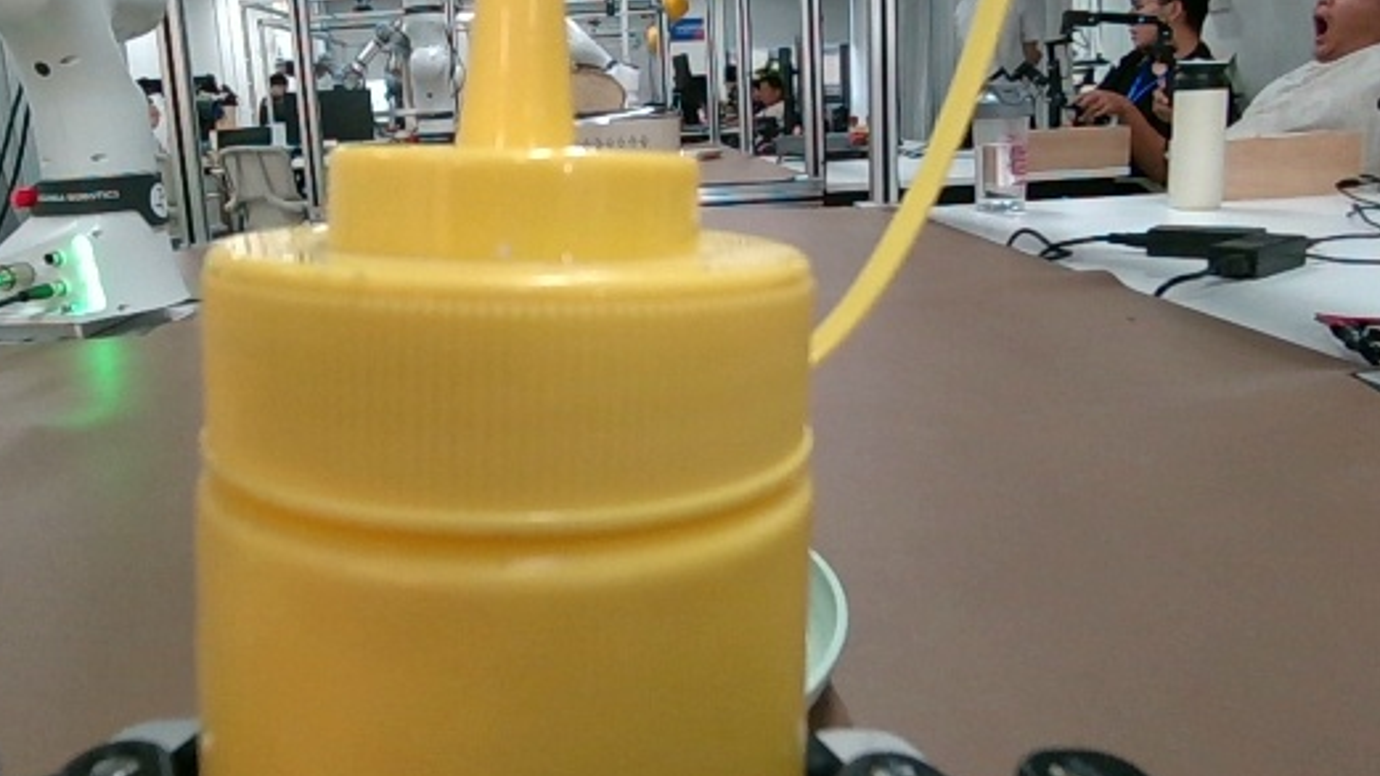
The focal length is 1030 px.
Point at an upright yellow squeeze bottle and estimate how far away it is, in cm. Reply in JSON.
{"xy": [504, 448], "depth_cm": 7.4}
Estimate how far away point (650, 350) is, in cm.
7.6
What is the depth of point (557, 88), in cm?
9.7
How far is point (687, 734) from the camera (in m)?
0.081
